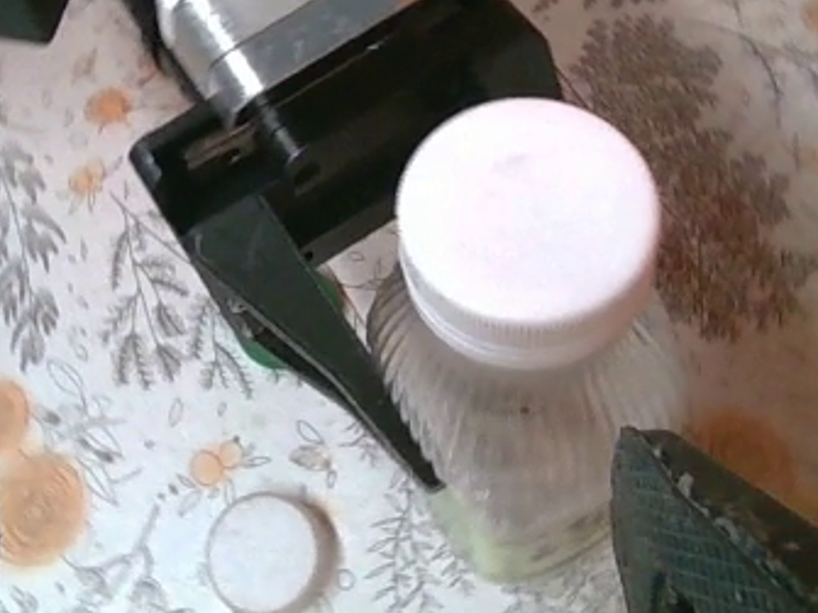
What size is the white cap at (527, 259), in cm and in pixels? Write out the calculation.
True size ≈ 4.1 cm
Endpoints: (527, 98), (527, 367)
Size in pixels = 367 − 98 = 269 px
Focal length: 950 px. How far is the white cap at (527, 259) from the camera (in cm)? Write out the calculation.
Depth = focal length × true size ÷ size in pixels = 950 × 4.1 ÷ 269 = 14.5 cm
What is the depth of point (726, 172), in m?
0.35
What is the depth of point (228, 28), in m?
0.17
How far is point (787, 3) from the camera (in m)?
0.39
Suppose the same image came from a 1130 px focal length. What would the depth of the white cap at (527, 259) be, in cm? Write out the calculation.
Depth = focal length × true size ÷ size in pixels = 1130 × 4.1 ÷ 269 = 17.2 cm
